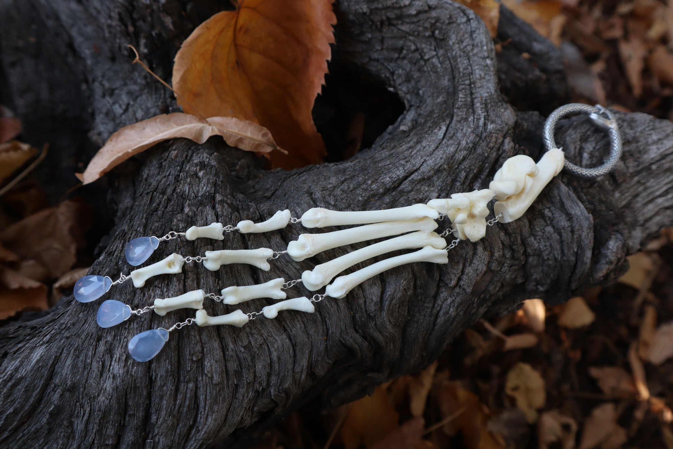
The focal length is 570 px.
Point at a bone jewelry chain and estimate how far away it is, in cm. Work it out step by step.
Location: (308, 245)
Opposite edges: (98, 317), (619, 152)
Apparent size = sqrt((619 - 98)^2 + (317 - 152)^2) = 547 px
Actual size ≈ 20.1 cm
Distance = focal length * actual size / apparent size = 570 * 20.1 / 547 = 20.9 cm
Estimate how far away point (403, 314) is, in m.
0.209
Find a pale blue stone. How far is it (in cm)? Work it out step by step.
Location: (147, 344)
Opposite edges: (130, 355), (167, 331)
Apparent size = sqrt((167 - 130)^2 + (355 - 331)^2) = 44 px
Actual size ≈ 1.4 cm
Distance = focal length * actual size / apparent size = 570 * 1.4 / 44 = 18.1 cm
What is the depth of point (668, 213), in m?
0.236
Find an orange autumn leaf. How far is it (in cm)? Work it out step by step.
Location: (172, 131)
Opposite edges: (75, 175), (263, 126)
Apparent size = sqrt((263 - 75)^2 + (175 - 126)^2) = 194 px
Actual size ≈ 7.5 cm
Distance = focal length * actual size / apparent size = 570 * 7.5 / 194 = 22.0 cm
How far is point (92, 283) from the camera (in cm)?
18.6
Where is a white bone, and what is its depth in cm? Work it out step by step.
Location: (353, 236)
Opposite edges: (287, 249), (434, 221)
Apparent size = sqrt((434 - 287)^2 + (249 - 221)^2) = 150 px
Actual size ≈ 5.5 cm
Distance = focal length * actual size / apparent size = 570 * 5.5 / 150 = 20.9 cm
